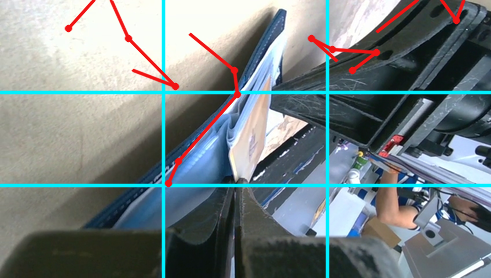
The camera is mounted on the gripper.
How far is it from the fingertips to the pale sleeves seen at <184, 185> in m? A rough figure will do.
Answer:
~0.03 metres
